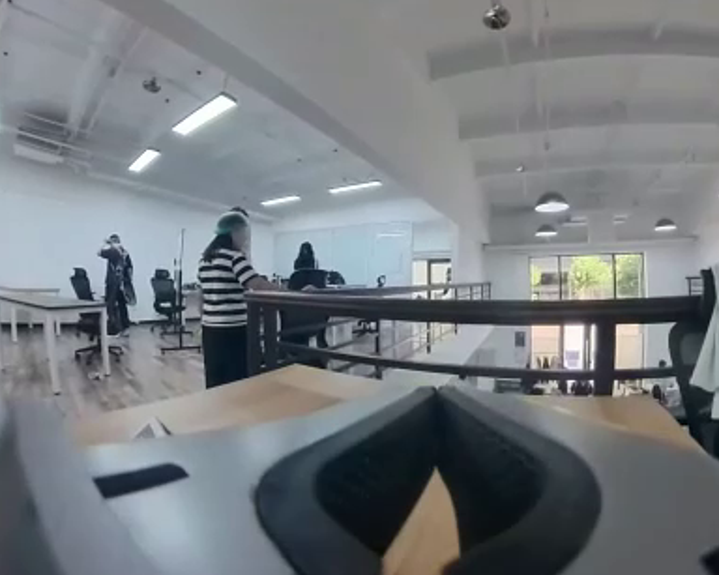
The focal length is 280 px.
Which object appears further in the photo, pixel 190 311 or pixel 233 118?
pixel 190 311

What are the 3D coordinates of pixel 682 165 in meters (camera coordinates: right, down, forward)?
(5.660, -2.082, 2.653)

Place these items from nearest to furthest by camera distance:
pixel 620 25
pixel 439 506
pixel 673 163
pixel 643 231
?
1. pixel 439 506
2. pixel 620 25
3. pixel 673 163
4. pixel 643 231

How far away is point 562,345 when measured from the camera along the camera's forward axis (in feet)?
16.497

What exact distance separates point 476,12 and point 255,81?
7.546 feet

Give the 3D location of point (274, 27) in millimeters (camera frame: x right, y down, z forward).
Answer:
(-564, -1376, 1214)

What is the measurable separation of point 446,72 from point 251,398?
3.643 metres

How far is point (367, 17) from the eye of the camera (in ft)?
5.851

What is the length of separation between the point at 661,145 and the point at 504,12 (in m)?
4.436

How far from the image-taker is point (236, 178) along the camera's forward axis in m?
5.835

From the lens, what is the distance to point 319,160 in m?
5.151

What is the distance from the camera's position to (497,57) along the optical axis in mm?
2336

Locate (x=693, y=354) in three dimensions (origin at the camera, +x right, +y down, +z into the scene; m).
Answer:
(0.785, 0.207, 0.387)

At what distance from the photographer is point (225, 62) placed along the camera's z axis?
1202mm

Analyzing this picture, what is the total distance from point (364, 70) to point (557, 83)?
270.3 cm

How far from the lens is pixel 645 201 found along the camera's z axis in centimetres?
387.5

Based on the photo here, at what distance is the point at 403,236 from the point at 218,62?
437.5cm

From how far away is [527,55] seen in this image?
7.022 ft

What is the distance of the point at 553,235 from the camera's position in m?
4.951

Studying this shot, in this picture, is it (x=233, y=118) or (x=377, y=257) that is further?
(x=377, y=257)

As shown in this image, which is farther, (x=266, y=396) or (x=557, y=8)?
(x=557, y=8)

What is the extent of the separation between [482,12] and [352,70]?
1576 millimetres

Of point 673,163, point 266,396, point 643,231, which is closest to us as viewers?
point 266,396
